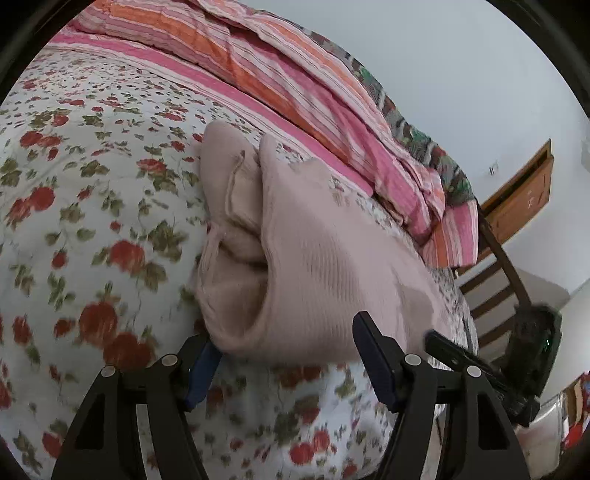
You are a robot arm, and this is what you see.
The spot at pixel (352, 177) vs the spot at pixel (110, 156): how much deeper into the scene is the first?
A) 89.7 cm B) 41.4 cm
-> B
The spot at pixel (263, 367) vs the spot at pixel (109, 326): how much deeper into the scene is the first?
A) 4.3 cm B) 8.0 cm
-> A
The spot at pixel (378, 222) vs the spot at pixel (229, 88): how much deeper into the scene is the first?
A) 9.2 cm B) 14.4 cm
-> B
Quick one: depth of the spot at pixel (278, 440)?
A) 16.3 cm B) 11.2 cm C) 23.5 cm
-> B
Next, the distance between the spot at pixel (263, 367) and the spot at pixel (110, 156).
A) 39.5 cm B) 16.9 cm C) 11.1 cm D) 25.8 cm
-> B
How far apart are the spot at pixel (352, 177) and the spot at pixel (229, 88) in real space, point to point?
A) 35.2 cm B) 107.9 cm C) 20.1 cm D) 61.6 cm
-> A
